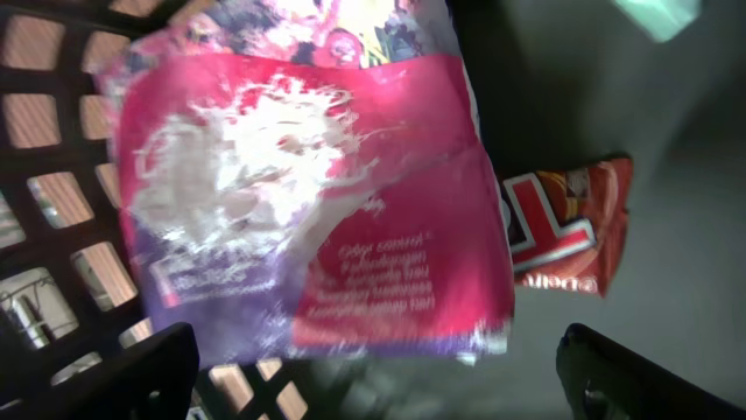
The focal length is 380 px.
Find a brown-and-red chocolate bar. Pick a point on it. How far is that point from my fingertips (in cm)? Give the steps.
Where the fingertips would meet: pixel (371, 344), depth ~ 9.5 cm
Brown-and-red chocolate bar: pixel (563, 205), depth ~ 13.7 cm
Ahead = object depth - fingertip depth = 13.7 - 9.5 = 4.2 cm
Right of the fingertips ~ 6.9 cm
Down from the fingertips ~ -3.5 cm
Distance = sqrt(ahead**2 + right**2 + down**2) = sqrt(4.2**2 + 6.9**2 + (-3.5)**2) = 8.8 cm
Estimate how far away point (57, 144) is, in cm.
14.3
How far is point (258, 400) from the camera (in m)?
0.189
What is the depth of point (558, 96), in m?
0.140
